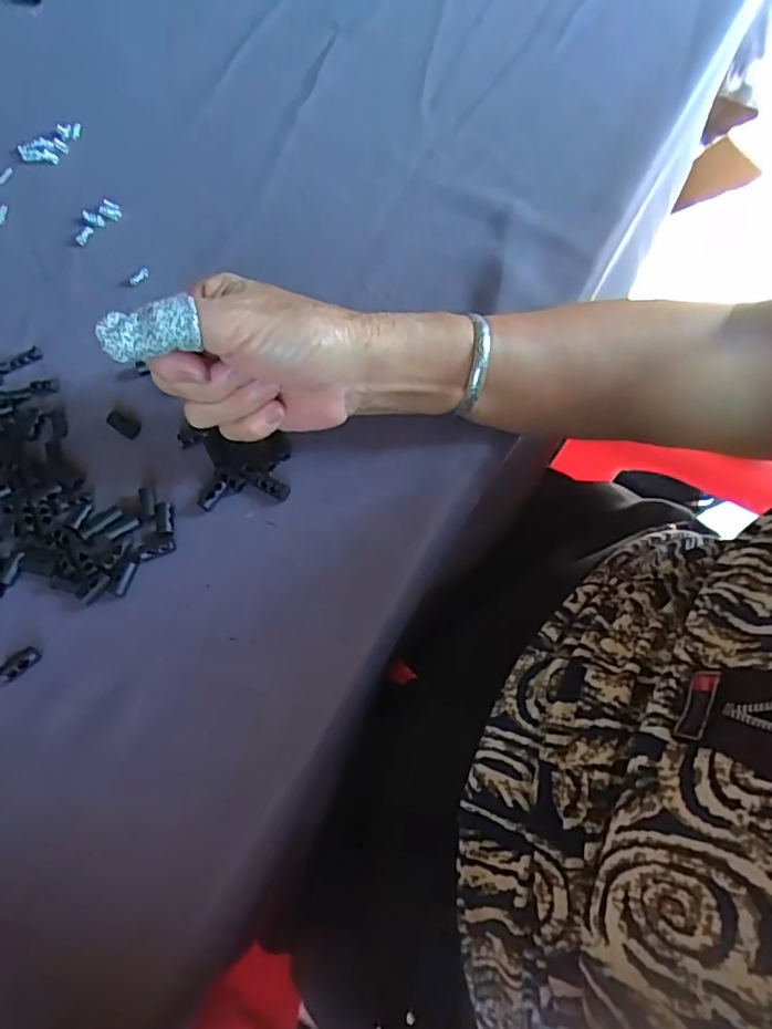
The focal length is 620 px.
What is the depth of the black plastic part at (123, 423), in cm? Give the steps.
Edge pixels: (110, 412), (139, 434)
True size ≈ 2.2 cm
Size in pixels = sqrt((139 - 110)^2 + (434 - 412)^2) = 36 px
Depth = focal length * true size / size in pixels = 620 * 2.2 / 36 = 37.9 cm
